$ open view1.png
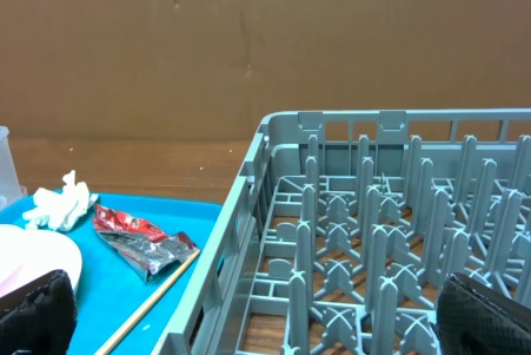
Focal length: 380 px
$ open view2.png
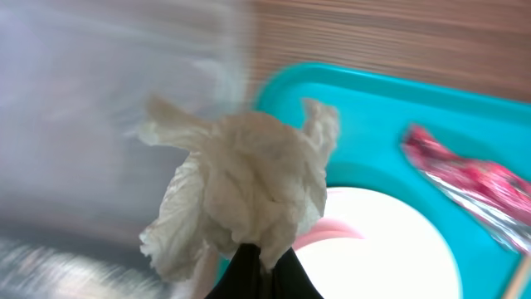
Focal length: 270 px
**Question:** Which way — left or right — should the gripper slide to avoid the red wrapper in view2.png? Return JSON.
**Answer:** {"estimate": "left"}

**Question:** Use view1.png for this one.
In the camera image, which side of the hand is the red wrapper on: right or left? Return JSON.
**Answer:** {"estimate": "left"}

